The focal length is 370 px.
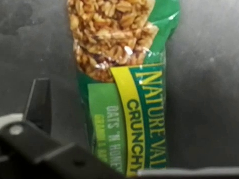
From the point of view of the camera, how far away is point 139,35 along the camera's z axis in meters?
0.166

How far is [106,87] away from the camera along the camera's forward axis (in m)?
0.162

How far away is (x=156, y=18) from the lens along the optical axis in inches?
6.55

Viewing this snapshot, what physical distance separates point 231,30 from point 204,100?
38mm

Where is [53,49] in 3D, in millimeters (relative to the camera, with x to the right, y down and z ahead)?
(-33, -20, 179)

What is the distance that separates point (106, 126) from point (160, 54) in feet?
0.133

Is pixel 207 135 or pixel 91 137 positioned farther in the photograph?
pixel 207 135

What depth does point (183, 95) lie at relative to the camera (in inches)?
7.56

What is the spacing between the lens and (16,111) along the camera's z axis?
7.33 inches

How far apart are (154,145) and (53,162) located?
8.6cm

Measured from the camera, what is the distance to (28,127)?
114mm

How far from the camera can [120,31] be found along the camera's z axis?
0.541 feet

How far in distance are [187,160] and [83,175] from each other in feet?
0.404

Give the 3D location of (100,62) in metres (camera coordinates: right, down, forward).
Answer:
(-0.009, -0.012, 0.161)

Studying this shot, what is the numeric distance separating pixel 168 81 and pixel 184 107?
16mm

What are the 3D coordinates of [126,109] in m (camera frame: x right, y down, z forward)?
(0.003, 0.009, 0.165)

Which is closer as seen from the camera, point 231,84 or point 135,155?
point 135,155

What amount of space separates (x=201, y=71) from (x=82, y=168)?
0.374 feet

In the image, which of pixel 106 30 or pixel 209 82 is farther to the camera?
pixel 209 82

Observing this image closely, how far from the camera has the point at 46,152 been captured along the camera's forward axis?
10.1 centimetres

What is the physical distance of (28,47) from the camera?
0.581ft
